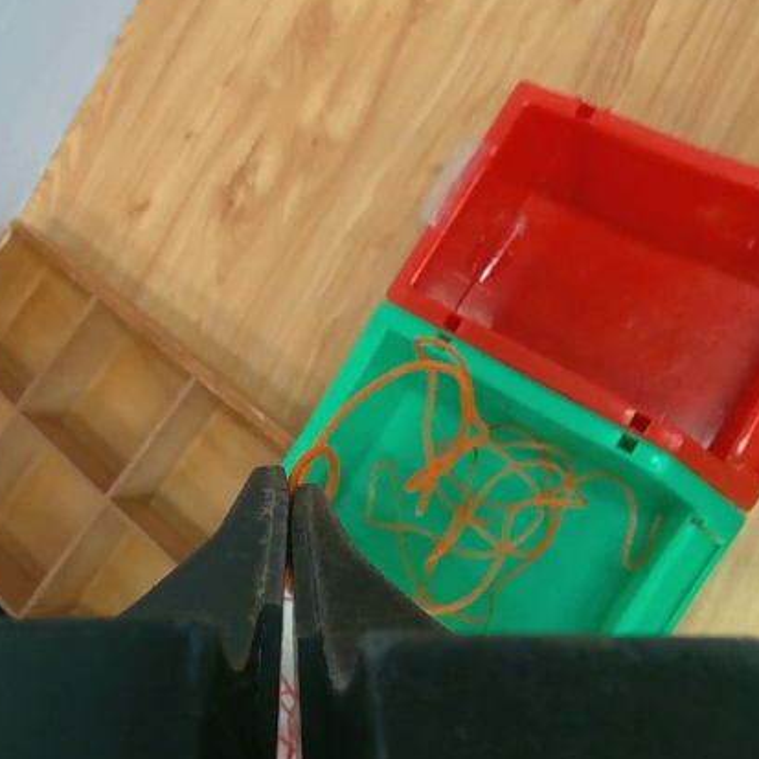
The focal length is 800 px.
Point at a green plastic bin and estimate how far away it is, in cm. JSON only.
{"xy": [576, 594], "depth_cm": 38.7}
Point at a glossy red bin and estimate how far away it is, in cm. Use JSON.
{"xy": [662, 276], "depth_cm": 39.9}
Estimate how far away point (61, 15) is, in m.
0.51
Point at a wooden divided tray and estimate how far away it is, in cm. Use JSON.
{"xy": [61, 447], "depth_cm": 45.9}
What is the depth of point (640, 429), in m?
0.32
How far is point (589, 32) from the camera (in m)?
0.44
